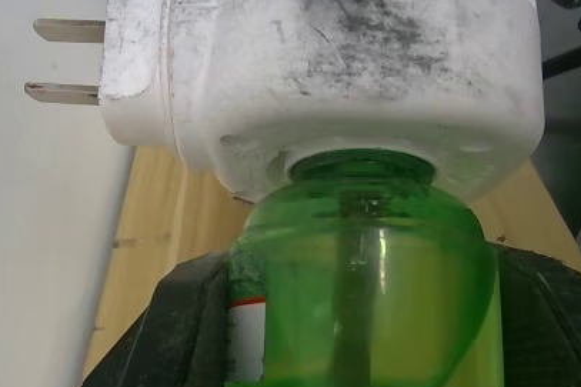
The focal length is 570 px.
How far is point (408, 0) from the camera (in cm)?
6.8
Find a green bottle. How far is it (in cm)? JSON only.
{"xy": [363, 272], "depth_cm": 7.2}
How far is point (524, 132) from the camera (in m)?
0.07
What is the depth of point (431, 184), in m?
0.09
